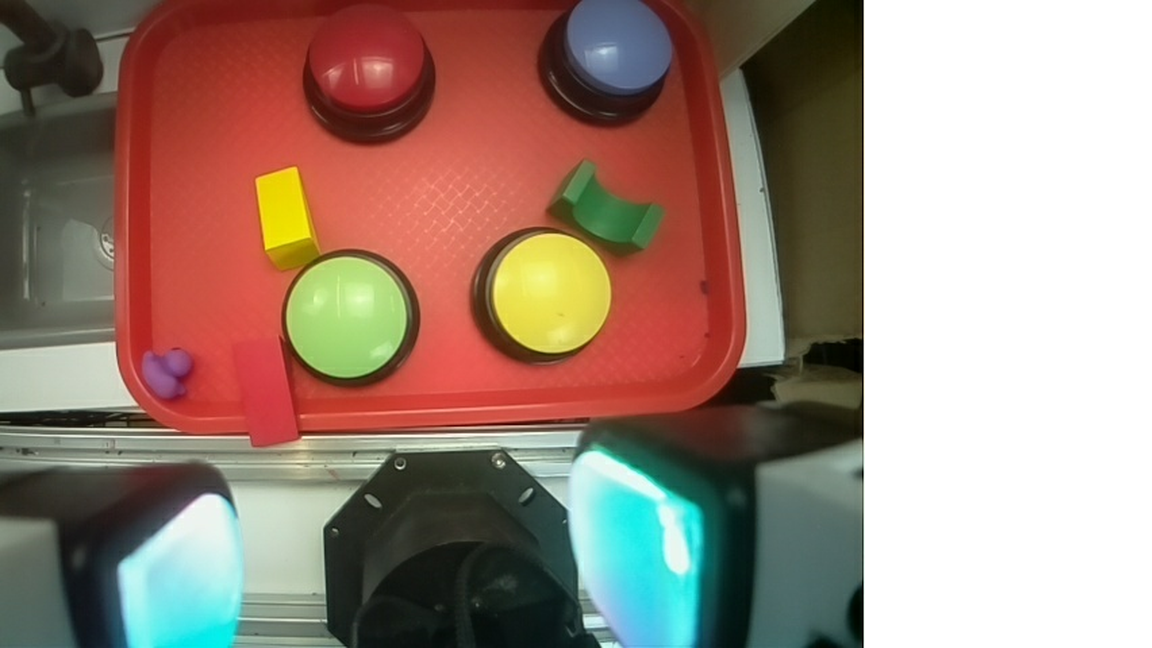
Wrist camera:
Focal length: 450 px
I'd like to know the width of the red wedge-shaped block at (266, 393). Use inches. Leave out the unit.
1.2

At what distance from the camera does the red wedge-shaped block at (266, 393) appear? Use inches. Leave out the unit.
10.5

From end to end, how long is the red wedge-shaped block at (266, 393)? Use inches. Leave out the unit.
2.5

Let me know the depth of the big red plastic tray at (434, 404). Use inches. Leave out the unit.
11.2

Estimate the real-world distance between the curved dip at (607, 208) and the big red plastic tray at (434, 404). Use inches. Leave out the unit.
6.5

